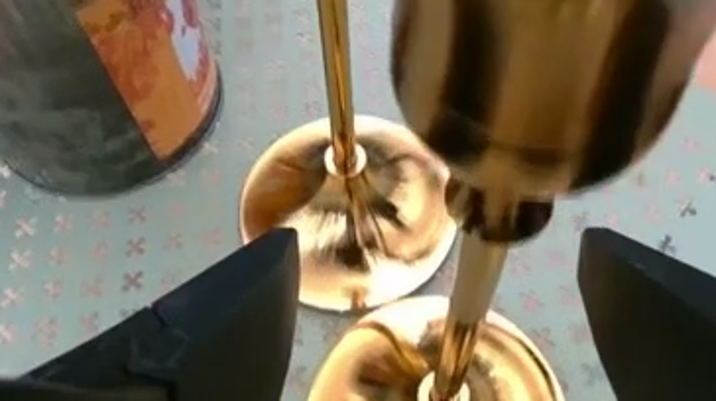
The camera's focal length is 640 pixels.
Could you tell me how far to the left or right the orange label near column 138, row 18 is from the fingers?
(A) right by 7.4 cm
(B) left by 7.4 cm
Answer: (B) left by 7.4 cm
By how much, and which way, is the gold candle stick holder near column 349, row 181 off to the side of the gripper?
(A) left by 2.1 cm
(B) right by 2.1 cm
Answer: (A) left by 2.1 cm
Homework: given the wrist camera view, must the robot's hand move up or down to point directly at the orange label near column 138, row 18?
(A) up
(B) down
Answer: (A) up
How far into the scene is the orange label near column 138, row 18, counting from the camera?
(A) 16.2 cm
(B) 9.0 cm
Answer: (A) 16.2 cm
